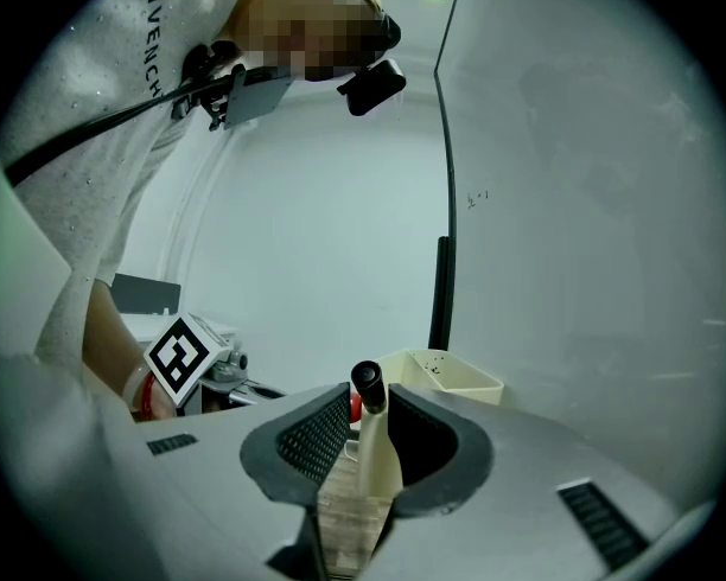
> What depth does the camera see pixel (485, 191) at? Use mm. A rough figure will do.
153 millimetres
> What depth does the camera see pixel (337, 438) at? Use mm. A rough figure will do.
81 millimetres
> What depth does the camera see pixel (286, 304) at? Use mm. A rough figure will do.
1120 millimetres
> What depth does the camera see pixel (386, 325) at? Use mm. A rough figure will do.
1069 millimetres
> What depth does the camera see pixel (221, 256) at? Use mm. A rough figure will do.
1190 millimetres
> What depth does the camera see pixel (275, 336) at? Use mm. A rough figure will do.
1111 millimetres
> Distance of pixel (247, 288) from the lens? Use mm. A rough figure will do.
1149 millimetres
